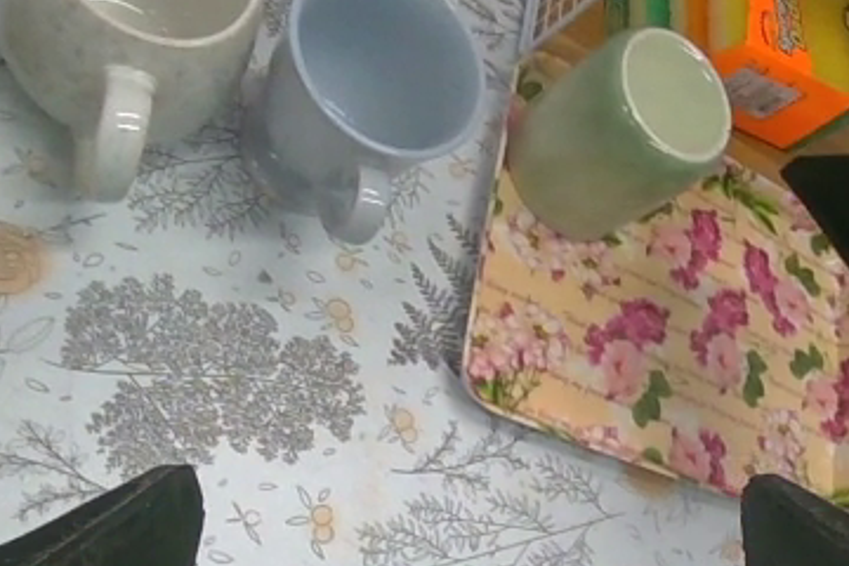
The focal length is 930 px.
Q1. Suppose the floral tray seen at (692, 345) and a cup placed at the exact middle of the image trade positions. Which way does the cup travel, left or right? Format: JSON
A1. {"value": "right"}

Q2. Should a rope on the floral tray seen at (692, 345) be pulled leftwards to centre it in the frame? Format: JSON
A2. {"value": "yes"}

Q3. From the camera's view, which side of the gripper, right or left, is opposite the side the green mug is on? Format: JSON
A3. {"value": "left"}

